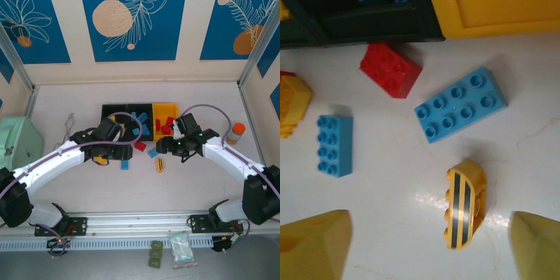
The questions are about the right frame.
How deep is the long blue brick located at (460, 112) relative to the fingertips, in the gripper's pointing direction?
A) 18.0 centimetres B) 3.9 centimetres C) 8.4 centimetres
C
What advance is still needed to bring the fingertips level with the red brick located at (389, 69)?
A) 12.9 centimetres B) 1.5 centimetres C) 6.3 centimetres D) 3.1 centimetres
A
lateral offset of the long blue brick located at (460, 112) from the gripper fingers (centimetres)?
right by 2.0 centimetres
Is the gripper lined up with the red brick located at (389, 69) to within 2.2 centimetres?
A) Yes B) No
B
